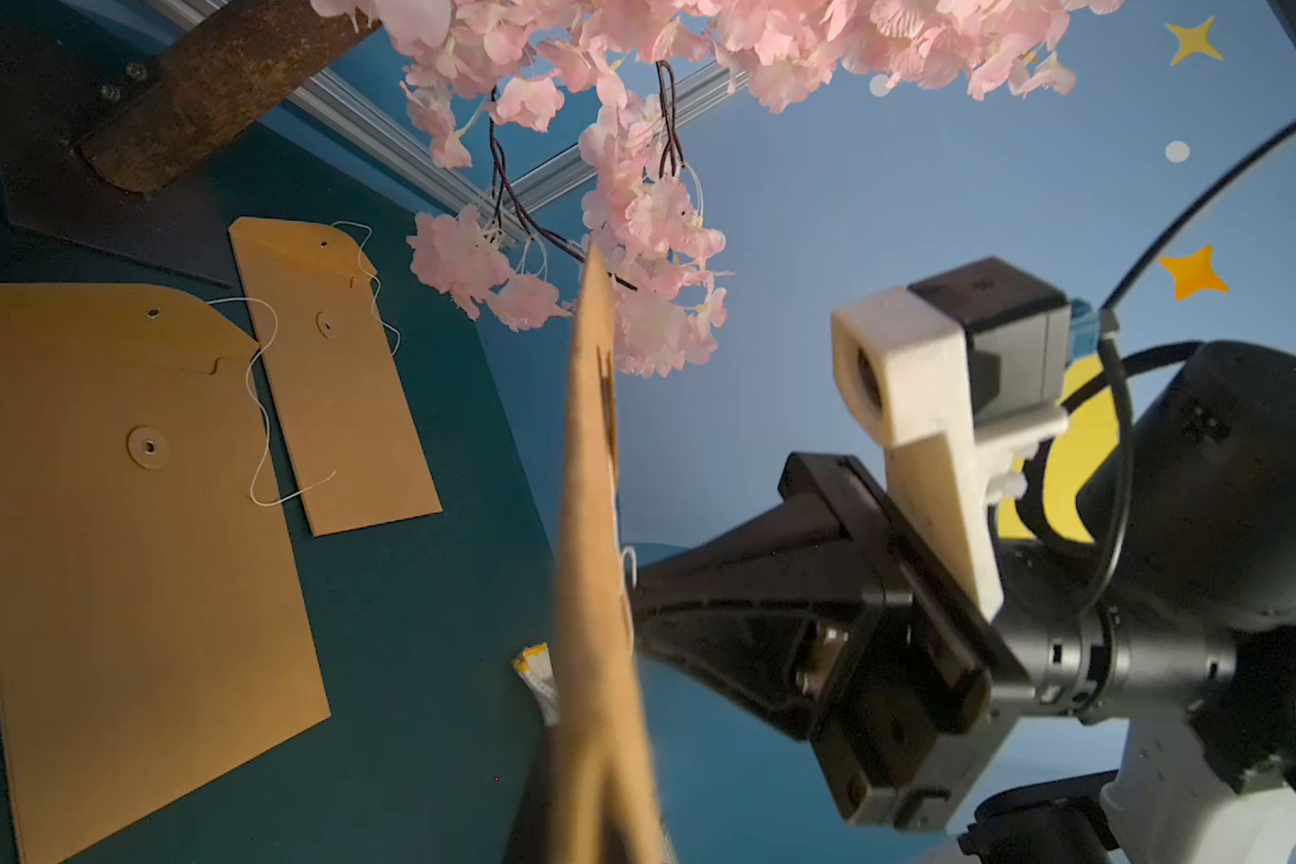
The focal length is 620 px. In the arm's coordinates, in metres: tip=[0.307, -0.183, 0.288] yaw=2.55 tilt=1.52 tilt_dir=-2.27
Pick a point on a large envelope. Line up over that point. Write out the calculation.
Large envelope: at (153, 657)
Spot straight below the gripper: below the image
Error right in the image: about 0.058 m
Error up in the image: about 0.134 m
Image right, in the arm's axes = (cos(yaw), sin(yaw)) = (cos(2.55), sin(2.55)) = (-0.830, 0.558)
Image up, in the arm's axes = (-sin(yaw), cos(yaw)) = (-0.558, -0.830)
Move = error right * image right + error up * image up = 0.058 * (-0.830, 0.558) + 0.134 * (-0.558, -0.830) = (-0.123, -0.079) m
Goal = tip + move = (0.307, -0.183) + (-0.123, -0.079) = (0.184, -0.262) m
Length of the move = sqrt((-0.123)^2 + (-0.079)^2) = 0.146 m
Lined up before the move (within 0.02 m)? 0.146 >= 0.02, so no
